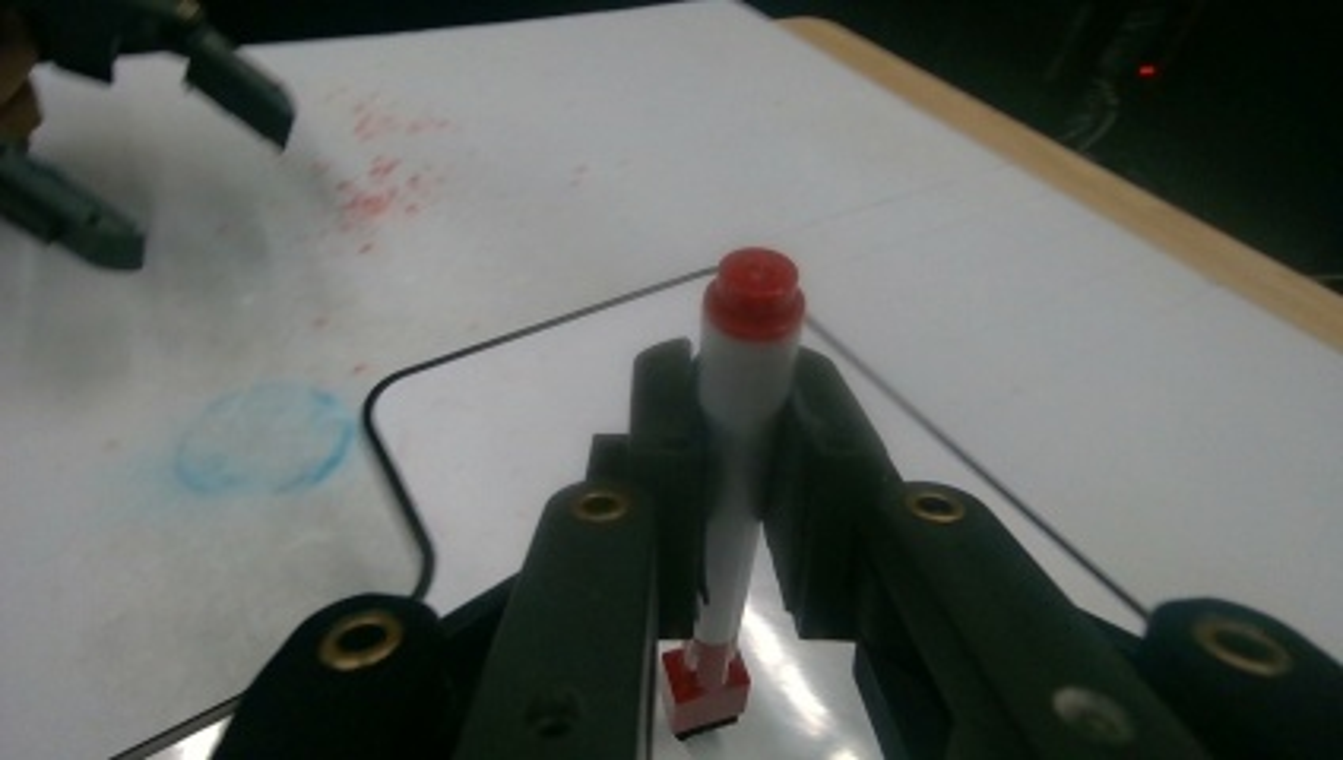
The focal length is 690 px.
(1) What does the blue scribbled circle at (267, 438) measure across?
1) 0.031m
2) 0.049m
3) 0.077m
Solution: 2)
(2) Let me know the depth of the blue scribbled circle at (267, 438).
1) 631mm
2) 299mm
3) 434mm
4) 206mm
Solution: 4)
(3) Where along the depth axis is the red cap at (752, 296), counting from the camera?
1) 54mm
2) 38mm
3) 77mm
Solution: 3)
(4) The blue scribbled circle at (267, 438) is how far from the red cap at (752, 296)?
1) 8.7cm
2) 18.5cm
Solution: 2)
